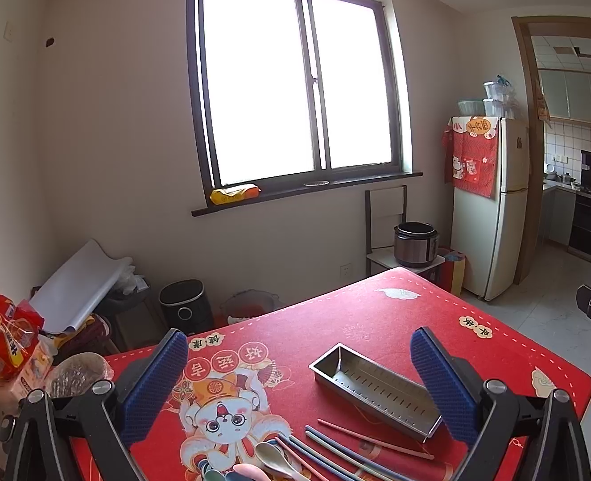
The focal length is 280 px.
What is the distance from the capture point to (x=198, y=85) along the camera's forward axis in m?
1.173

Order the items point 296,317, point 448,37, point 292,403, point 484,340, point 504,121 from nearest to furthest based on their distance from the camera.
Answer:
point 292,403 → point 484,340 → point 296,317 → point 504,121 → point 448,37

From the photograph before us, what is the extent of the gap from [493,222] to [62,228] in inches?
101.73

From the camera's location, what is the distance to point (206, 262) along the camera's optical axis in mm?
1371

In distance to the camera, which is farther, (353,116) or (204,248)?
(353,116)

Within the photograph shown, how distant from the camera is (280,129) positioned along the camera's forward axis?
149.2cm

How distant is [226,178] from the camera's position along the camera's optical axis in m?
1.445

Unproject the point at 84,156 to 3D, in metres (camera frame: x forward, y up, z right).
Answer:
(0.983, 0.410, -1.008)

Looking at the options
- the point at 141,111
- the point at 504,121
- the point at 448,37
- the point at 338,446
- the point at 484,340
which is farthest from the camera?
the point at 448,37

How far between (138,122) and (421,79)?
1.875 m

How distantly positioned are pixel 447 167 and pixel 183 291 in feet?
6.471

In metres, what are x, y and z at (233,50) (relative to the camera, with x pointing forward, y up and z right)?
(1.232, 1.053, -0.344)

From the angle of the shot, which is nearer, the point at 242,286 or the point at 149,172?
the point at 149,172

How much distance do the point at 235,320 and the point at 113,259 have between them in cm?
71.4

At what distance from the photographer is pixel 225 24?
1152 mm

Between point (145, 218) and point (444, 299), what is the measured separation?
129.9cm

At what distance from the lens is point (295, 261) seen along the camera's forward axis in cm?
158.8

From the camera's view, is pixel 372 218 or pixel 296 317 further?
pixel 372 218

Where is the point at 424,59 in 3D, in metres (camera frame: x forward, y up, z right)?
(1.586, 1.382, 0.970)

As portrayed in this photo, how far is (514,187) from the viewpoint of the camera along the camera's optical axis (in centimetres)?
143.7

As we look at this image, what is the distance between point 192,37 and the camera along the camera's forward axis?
1.053 meters

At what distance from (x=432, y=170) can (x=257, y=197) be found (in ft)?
4.505

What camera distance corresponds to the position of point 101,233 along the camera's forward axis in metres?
1.114
